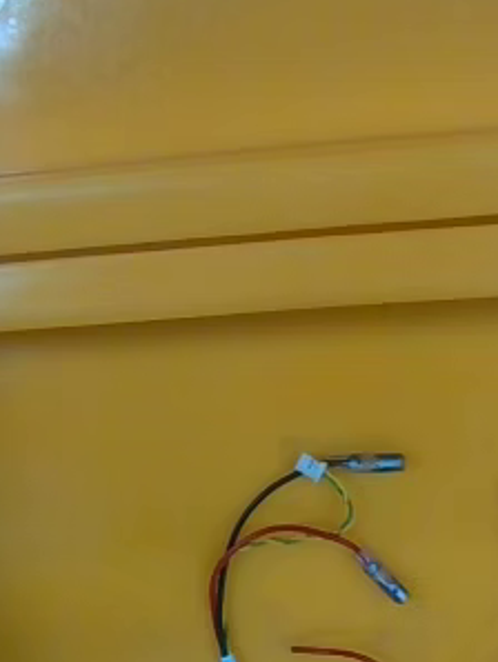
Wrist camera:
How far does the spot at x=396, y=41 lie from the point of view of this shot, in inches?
9.5 in.

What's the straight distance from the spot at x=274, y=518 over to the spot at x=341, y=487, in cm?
2.4 cm.

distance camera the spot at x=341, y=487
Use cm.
26.2 cm.

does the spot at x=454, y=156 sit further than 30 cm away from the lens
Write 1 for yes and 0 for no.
0

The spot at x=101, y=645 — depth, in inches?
11.3 in.

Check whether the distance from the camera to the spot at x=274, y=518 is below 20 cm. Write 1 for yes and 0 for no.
0

